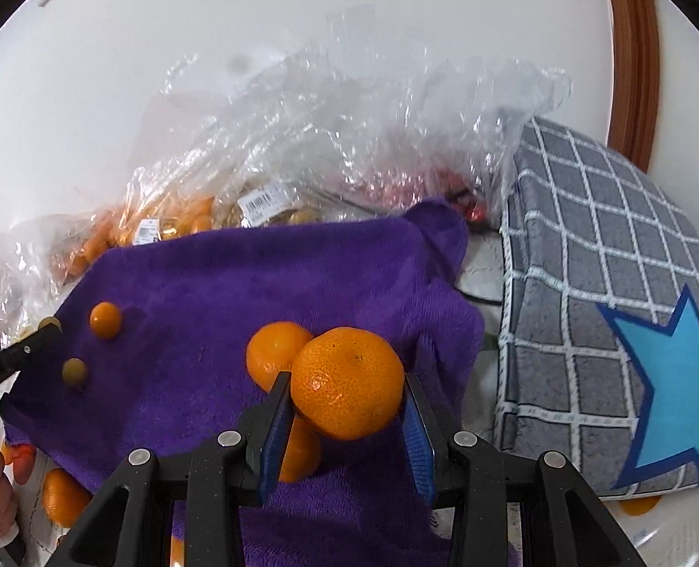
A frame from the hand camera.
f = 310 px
* **depth at pixel (491, 188):** 20.1 centimeters
* **the mandarin at pixel (348, 382) depth value:** 10.0 centimeters
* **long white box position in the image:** Not in frame
* **pixel (252, 92) z distance from camera:** 28.4 centimeters
* **towel position in the image:** (202, 292)
